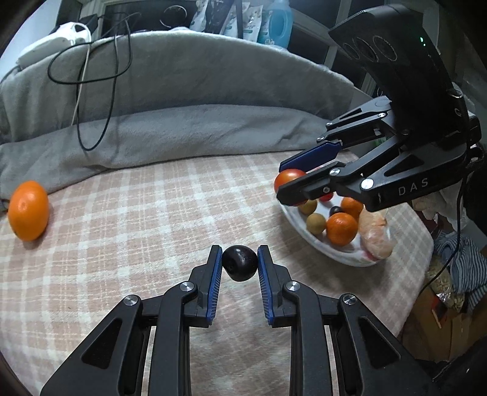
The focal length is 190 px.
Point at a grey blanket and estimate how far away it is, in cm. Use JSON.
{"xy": [193, 94], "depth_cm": 25.9}
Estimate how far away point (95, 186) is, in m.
0.199
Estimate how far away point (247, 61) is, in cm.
25.0
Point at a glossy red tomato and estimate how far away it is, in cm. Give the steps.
Position in the image: (288, 175)
Opposite edges: (274, 185), (299, 169)
Apparent size = √((299 − 274)² + (185 − 169)²) = 30 px
Real size ≈ 2.5 cm
Depth = focal length × real size ÷ apparent size = 190 × 2.5 ÷ 30 = 15.8 cm
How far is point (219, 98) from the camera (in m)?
0.284
